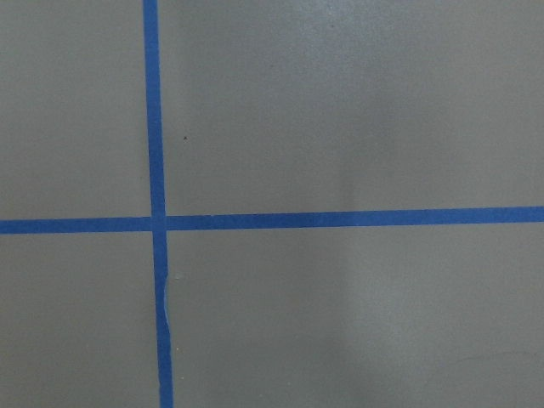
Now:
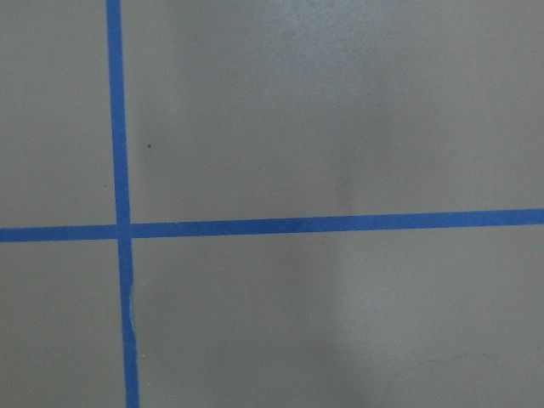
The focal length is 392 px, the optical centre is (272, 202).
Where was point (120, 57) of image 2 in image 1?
[156, 48]
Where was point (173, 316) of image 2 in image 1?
[208, 309]
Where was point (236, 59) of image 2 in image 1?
[274, 50]
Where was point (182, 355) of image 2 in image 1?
[216, 348]
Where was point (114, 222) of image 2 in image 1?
[149, 214]
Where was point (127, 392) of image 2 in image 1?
[160, 385]
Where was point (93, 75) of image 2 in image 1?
[129, 66]
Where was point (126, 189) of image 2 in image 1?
[161, 181]
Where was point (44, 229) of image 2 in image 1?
[79, 222]
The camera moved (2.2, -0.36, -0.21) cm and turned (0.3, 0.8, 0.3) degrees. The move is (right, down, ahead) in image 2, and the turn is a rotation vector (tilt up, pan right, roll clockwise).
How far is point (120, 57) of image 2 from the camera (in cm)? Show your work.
Same point in image 1: (156, 48)
Lens distortion: small
With the camera's turn undone = (156, 48) rotated by (-0.3, -0.8, -0.3) degrees = (149, 50)
Parallax in x = 149 - 120 = 29 px
Pixels from centre = 149 - 272 = -123 px
Depth = (focal length × move right - pixels from centre × move ahead) / parallax = (392 × 2.2 - (-123) × (-0.21)) / 29 = (862.4 - 25.83) / 29 = 836.57 / 29 = 28.8 cm
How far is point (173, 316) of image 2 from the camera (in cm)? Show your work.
Same point in image 1: (208, 309)
Lens distortion: small
With the camera's turn undone = (208, 309) rotated by (-0.3, -0.8, -0.3) degrees = (203, 312)
Parallax in x = 203 - 173 = 30 px
Pixels from centre = 203 - 272 = -69 px
Depth = (focal length × move right - pixels from centre × move ahead) / parallax = (392 × 2.2 - (-69) × (-0.21)) / 30 = (862.4 - 14.49) / 30 = 847.91 / 30 = 28.3 cm
